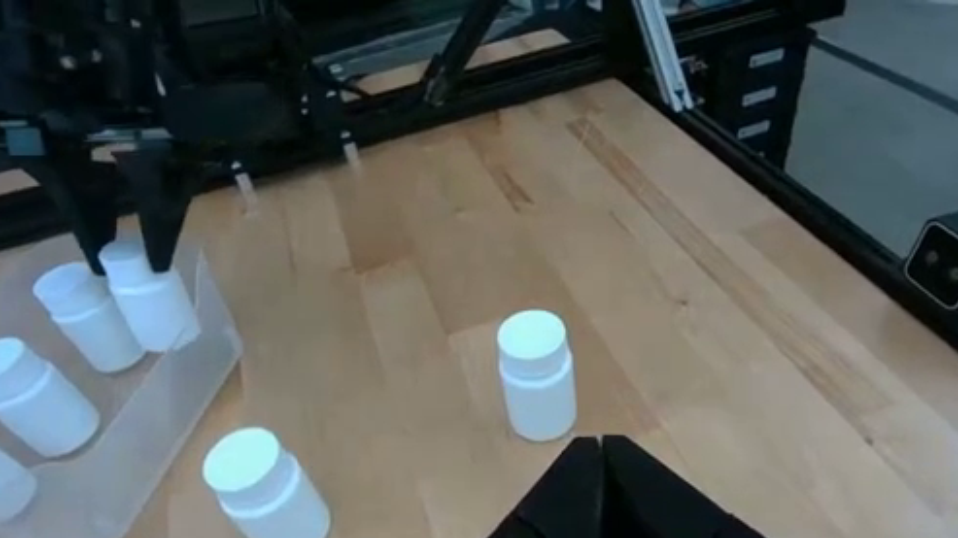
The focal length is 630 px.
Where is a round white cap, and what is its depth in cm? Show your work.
Location: (535, 350)
Edges: (498, 343), (566, 343)
Size in pixels = 566 - 498 = 68 px
Physical size ≈ 3.5 cm
Distance from the camera = focal length × physical size / size in pixels = 630 × 3.5 / 68 = 32.4 cm
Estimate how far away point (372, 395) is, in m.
0.404
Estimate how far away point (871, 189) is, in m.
1.930
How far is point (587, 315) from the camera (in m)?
0.432
